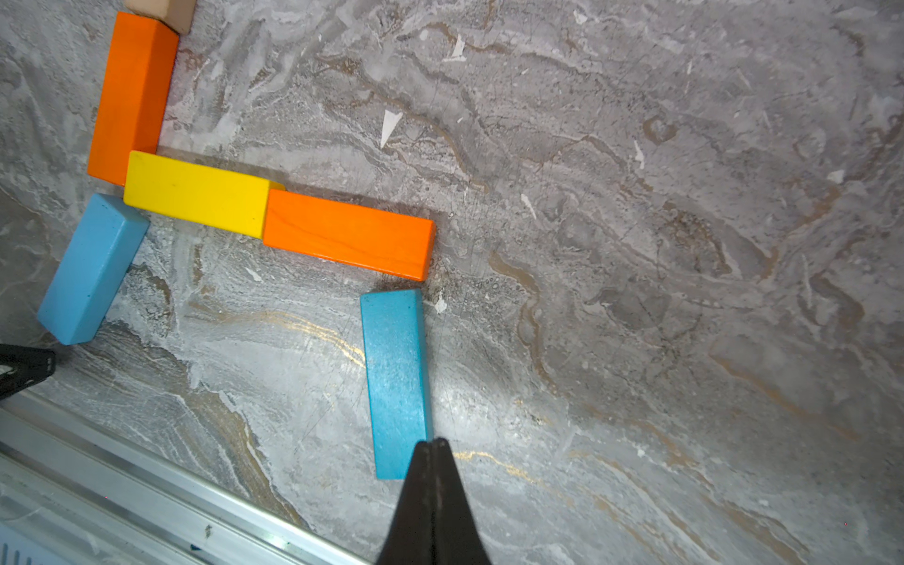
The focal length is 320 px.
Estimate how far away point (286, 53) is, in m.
0.179
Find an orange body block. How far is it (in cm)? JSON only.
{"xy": [146, 42], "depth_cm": 17.7}
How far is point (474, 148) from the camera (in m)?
0.164
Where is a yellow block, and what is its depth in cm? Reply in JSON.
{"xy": [196, 193], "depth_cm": 17.4}
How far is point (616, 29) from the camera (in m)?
0.151
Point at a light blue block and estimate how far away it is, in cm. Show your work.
Position in the image: (391, 310)
Edge pixels: (368, 387), (428, 382)
Size in pixels = sqrt((428 - 368)**2 + (387 - 382)**2) = 60 px
Real size ~ 3.1 cm
Depth = focal length * real size / size in pixels = 320 * 3.1 / 60 = 16.5 cm
